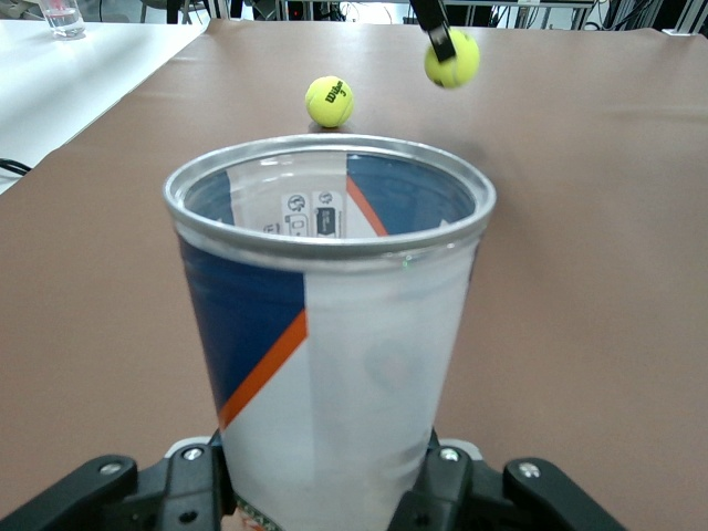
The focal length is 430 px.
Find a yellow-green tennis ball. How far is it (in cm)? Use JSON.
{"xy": [454, 72], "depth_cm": 48.0}
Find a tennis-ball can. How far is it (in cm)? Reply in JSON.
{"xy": [328, 246], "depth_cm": 7.4}
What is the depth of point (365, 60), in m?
0.883
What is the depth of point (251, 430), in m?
0.101
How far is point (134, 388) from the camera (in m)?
0.297
